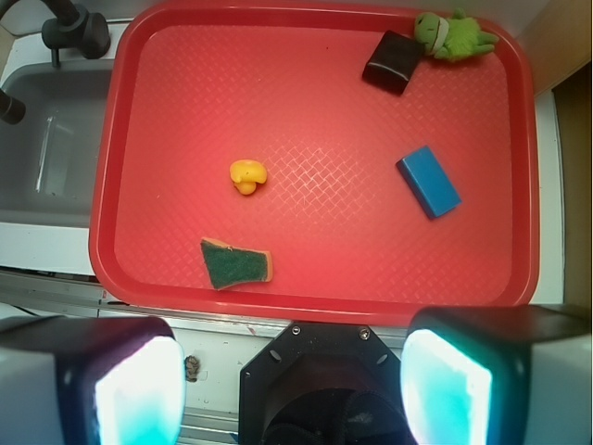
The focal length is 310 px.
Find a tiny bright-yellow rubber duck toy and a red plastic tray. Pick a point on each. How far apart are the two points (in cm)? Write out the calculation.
Tiny bright-yellow rubber duck toy: at (247, 175), depth ≈ 25.9 cm
Red plastic tray: at (315, 112), depth ≈ 28.5 cm
Gap across the image ≈ 8.8 cm
Depth gap = 28.5 − 25.9 = 2.6 cm
Total distance = √(gap across the image² + depth gap²) = √(8.8² + 2.6²) = 9.2 cm
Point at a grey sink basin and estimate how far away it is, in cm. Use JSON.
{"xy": [47, 157], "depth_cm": 29.2}
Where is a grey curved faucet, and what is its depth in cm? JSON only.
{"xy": [69, 29], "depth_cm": 26.1}
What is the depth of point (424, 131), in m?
0.280
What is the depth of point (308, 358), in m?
0.235
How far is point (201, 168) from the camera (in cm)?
28.3
